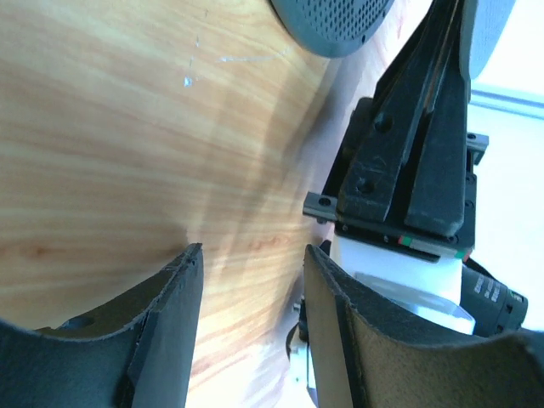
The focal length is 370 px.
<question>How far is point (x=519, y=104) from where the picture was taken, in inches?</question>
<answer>Its depth is about 24.7 inches.</answer>
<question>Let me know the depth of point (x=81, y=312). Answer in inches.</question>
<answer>Somewhere near 4.4 inches.</answer>
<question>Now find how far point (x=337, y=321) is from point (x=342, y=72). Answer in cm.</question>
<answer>Roughly 16.8 centimeters in a straight line.</answer>
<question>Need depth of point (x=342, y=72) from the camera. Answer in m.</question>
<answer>0.217 meters from the camera.</answer>
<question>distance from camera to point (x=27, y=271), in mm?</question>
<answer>Estimated at 92 millimeters.</answer>
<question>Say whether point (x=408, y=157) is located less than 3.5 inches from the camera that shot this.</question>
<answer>No</answer>
